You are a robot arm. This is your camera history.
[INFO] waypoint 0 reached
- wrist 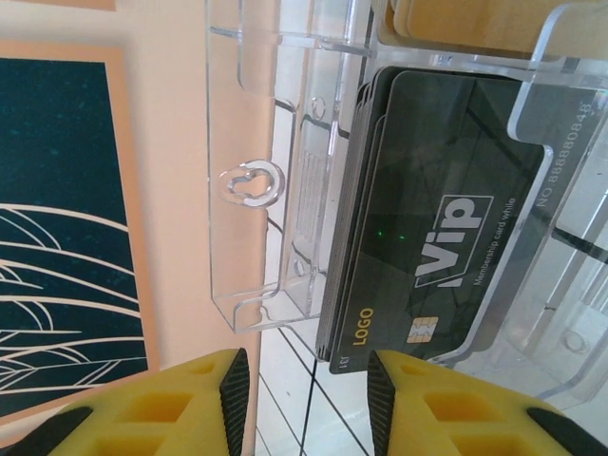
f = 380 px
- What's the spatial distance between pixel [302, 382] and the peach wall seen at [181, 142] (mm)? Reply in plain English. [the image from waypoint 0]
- 226 millimetres
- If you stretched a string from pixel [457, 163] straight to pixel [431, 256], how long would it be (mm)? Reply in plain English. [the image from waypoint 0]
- I'd say 27 millimetres.
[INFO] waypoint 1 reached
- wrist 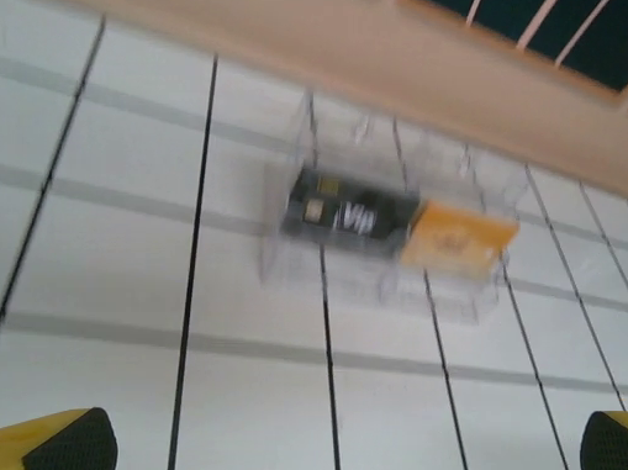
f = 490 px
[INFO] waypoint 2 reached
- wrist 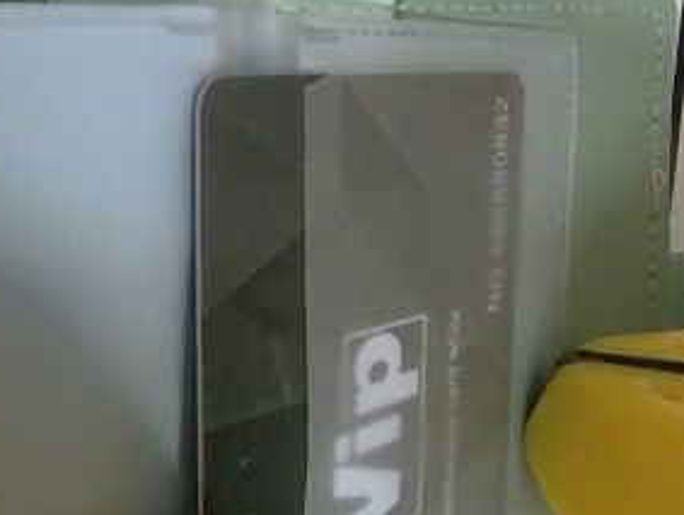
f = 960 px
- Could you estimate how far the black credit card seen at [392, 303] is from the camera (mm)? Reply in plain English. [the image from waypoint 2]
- About 112 millimetres.
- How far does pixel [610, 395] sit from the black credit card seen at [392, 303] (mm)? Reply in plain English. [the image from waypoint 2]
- The distance is about 33 millimetres.
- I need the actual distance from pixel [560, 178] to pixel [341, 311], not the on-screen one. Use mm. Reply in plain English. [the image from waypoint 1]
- Estimated: 433 millimetres.
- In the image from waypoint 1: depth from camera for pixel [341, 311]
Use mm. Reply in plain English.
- Its depth is about 366 millimetres.
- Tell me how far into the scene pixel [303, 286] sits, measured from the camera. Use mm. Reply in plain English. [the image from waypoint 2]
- 101 millimetres or so.
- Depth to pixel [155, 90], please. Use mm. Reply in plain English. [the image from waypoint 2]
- About 85 millimetres.
